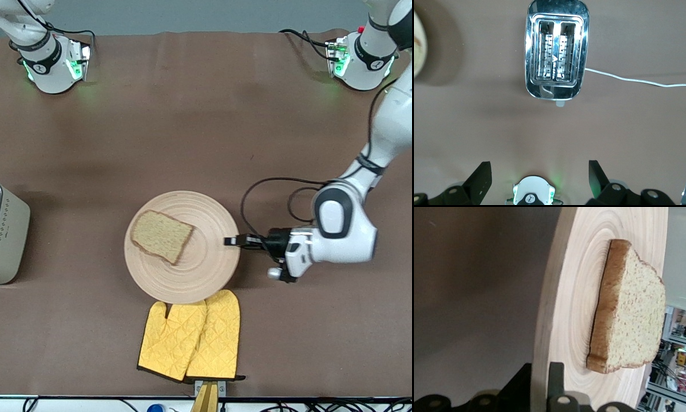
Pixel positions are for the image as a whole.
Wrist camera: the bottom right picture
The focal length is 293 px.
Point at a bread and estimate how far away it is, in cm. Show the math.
Pixel: (631, 311)
Opposite edges: (620, 368), (639, 257)
Apparent size = √((639 - 620)² + (368 - 257)²) = 113 px
Real size ≈ 9.7 cm
Distance = focal length × real size / apparent size = 293 × 9.7 / 113 = 25.2 cm
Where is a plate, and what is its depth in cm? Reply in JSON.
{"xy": [616, 224], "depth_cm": 23.6}
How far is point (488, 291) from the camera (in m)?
0.234
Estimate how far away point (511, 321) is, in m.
0.273
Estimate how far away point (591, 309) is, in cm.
22.9
